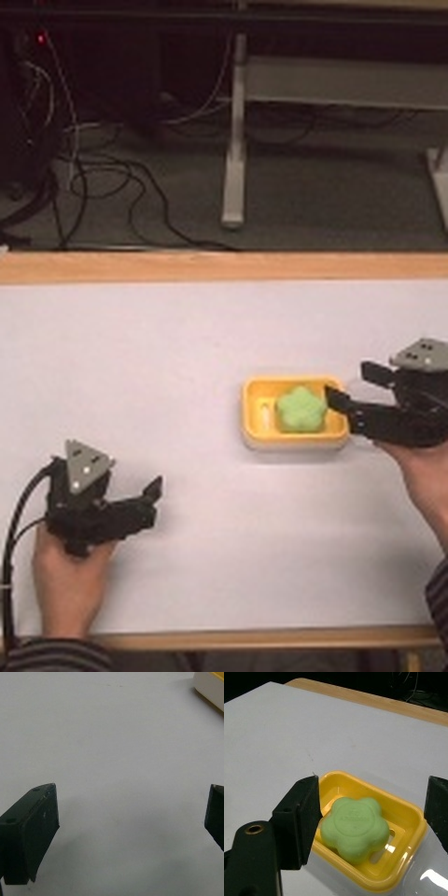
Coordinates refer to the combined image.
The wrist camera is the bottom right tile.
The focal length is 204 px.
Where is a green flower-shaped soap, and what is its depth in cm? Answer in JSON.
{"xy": [356, 826], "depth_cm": 18.2}
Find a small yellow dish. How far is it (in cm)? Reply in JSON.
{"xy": [394, 865], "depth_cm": 17.3}
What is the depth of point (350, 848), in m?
0.173
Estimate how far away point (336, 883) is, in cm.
19.5
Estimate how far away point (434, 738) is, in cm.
32.5
